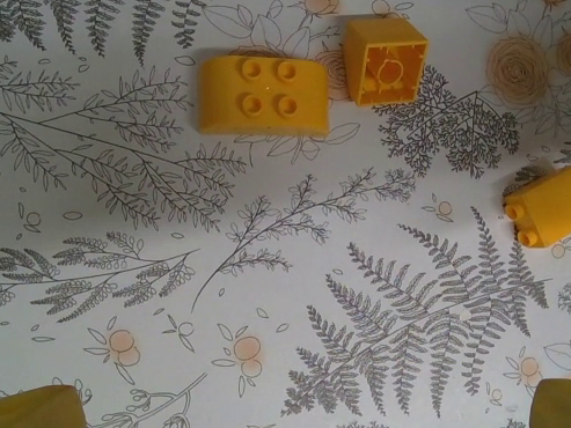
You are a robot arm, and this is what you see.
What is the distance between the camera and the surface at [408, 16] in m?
The surface at [408, 16] has a depth from the camera of 0.244 m.
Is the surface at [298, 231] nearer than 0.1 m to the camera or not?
no
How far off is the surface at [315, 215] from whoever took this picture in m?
Looking through the camera, the surface at [315, 215] is about 0.226 m away.
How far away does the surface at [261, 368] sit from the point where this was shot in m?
The image puts the surface at [261, 368] at a depth of 0.215 m.
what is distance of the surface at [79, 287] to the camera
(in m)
Measured from the camera, the surface at [79, 287] is 0.205 m away.
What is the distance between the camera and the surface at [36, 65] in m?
The distance from the camera to the surface at [36, 65] is 0.211 m.
